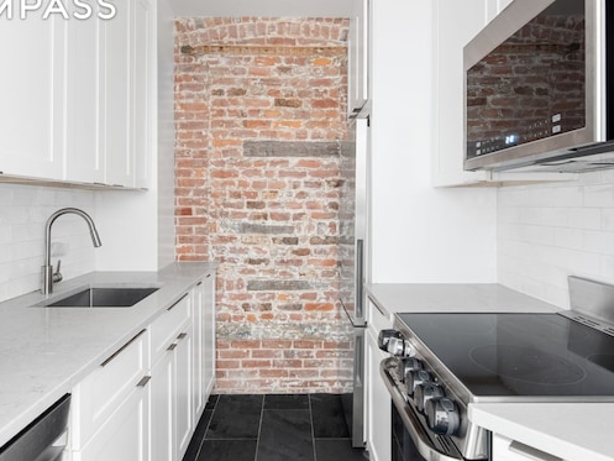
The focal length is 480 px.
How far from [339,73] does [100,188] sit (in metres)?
1.82

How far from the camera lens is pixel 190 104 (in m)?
3.38

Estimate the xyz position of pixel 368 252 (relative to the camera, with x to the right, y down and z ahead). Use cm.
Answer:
(32, 12, 249)

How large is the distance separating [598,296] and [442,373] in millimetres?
800

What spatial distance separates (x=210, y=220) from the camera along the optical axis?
340cm

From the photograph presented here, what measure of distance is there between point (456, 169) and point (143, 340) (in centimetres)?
144

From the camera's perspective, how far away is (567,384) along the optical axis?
113cm

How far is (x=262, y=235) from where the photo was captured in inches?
135

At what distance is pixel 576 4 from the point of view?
1.14 metres

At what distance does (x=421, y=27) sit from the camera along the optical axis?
2.41 meters

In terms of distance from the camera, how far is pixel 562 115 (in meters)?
1.19

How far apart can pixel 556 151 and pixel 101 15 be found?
196 cm

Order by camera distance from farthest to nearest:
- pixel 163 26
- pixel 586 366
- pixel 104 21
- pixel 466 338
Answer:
pixel 163 26
pixel 104 21
pixel 466 338
pixel 586 366

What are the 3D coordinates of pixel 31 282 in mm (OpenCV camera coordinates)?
(-1254, 236, 2133)

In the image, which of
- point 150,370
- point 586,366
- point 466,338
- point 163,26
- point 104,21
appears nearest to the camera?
point 586,366

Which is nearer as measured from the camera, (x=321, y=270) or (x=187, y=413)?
(x=187, y=413)

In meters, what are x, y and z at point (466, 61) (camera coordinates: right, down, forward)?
(0.58, -0.62, 1.78)

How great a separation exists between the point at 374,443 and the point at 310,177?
1.82 meters

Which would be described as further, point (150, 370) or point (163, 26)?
point (163, 26)

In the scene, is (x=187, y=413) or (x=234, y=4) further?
(x=234, y=4)

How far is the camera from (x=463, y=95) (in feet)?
5.97

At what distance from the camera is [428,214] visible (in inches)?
96.3

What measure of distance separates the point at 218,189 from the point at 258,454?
175 centimetres
